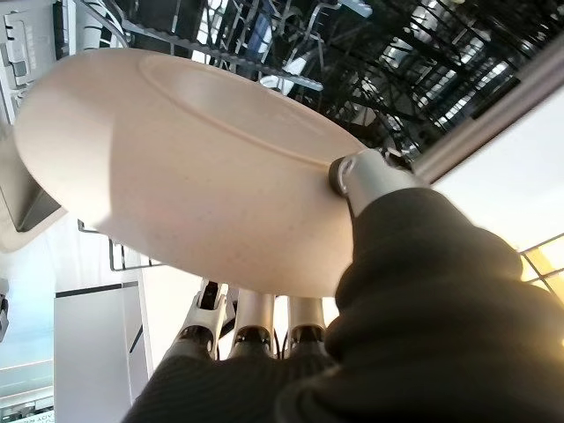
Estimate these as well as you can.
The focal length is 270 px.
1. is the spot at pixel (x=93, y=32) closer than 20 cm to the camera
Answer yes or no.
no
